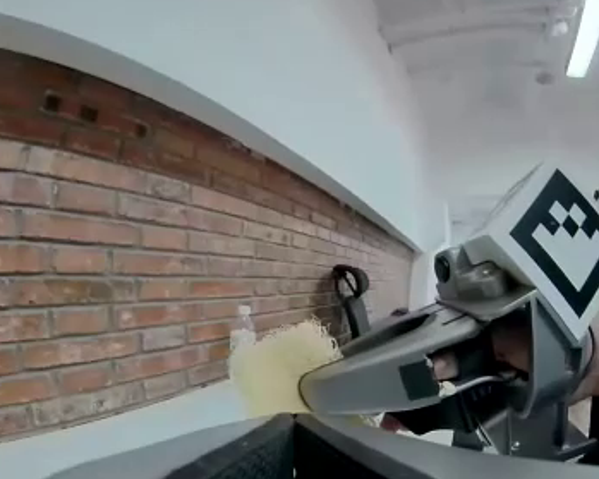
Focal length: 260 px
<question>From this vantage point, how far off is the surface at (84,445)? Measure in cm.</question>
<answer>Approximately 28.7 centimetres</answer>
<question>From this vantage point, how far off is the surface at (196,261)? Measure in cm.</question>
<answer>Approximately 62.5 centimetres</answer>
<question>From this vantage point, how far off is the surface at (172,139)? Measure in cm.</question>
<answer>Approximately 58.0 centimetres</answer>
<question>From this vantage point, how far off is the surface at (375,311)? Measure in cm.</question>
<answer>Approximately 180.7 centimetres</answer>
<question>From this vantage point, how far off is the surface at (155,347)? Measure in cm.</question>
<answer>Approximately 50.8 centimetres</answer>
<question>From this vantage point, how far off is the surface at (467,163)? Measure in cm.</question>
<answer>Approximately 285.3 centimetres</answer>
